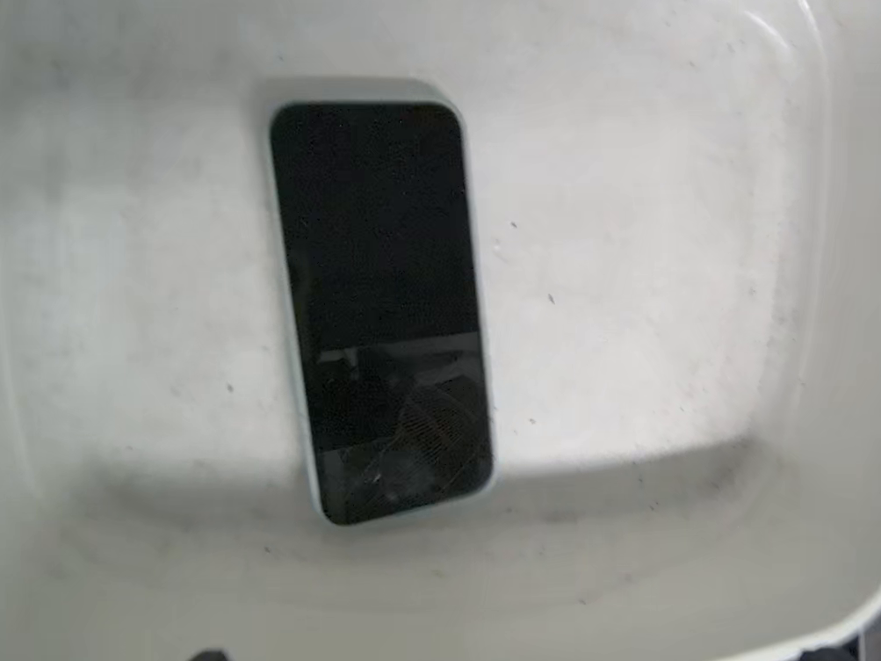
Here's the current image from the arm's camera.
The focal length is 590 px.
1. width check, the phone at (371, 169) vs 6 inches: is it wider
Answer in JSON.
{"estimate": false}
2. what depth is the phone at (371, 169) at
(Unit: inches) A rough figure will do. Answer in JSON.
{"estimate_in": 8}
